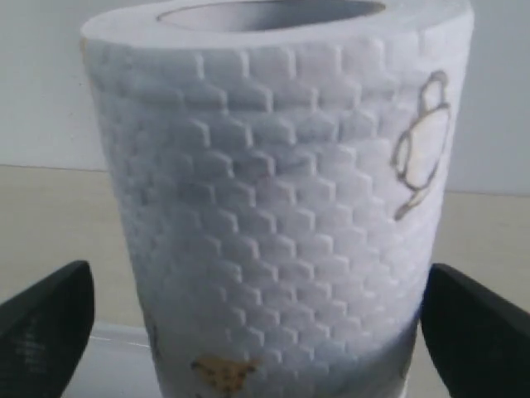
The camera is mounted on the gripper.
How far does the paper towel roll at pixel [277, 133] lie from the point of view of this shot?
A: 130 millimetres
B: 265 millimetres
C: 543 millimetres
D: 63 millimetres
D
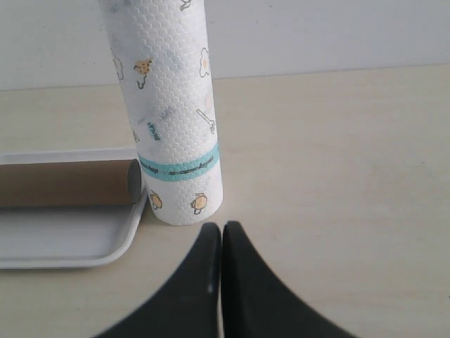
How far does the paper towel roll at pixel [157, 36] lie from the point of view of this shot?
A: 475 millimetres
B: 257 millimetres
B
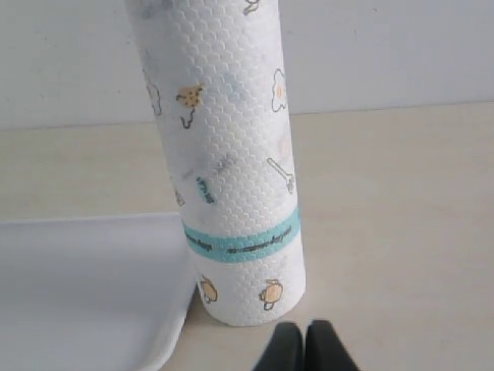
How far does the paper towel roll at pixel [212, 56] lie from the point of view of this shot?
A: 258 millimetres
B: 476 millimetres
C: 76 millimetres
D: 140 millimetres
A
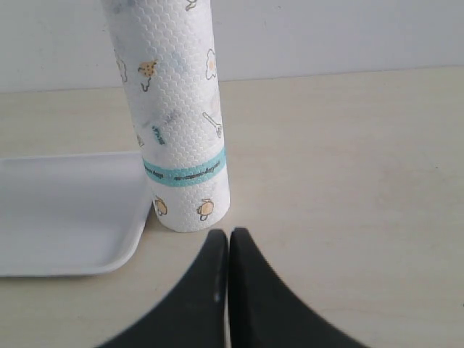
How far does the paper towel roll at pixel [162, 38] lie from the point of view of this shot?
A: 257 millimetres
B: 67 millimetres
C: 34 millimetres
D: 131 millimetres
A
